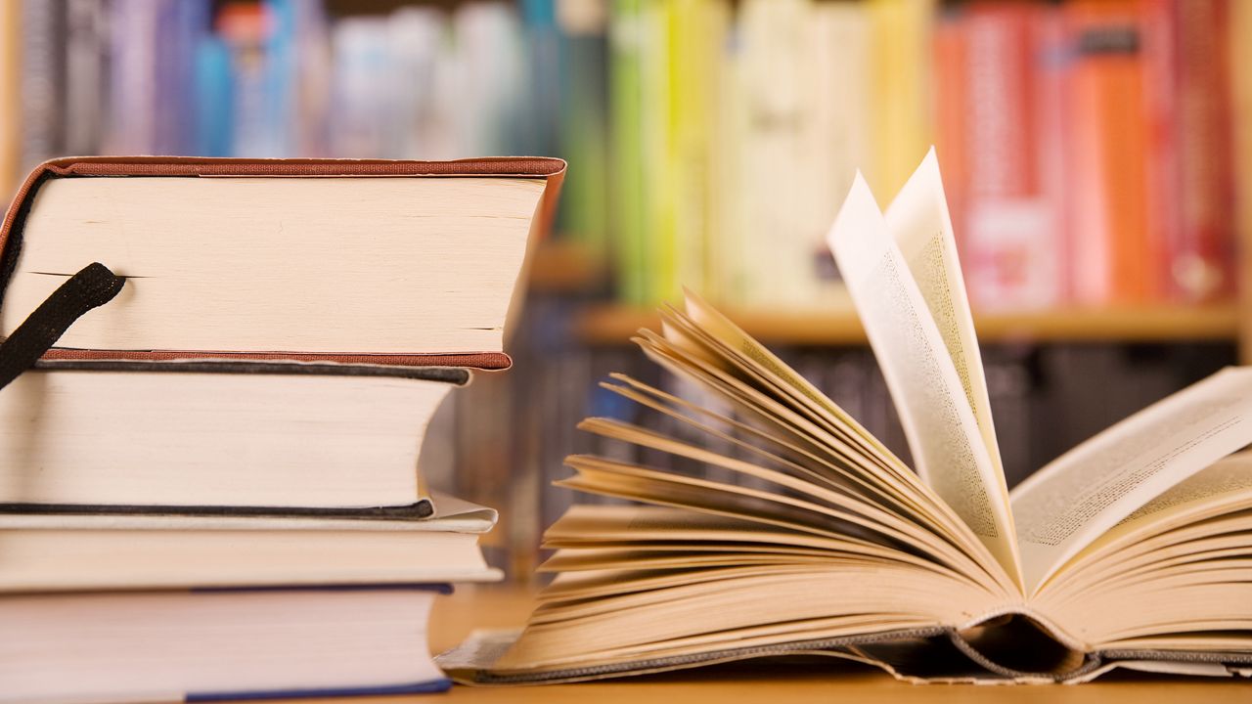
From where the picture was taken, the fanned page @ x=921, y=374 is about 16 inches away.
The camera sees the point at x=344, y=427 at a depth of 15 inches.
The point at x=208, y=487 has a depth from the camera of 15 inches.
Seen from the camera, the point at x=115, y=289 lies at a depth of 15 inches.
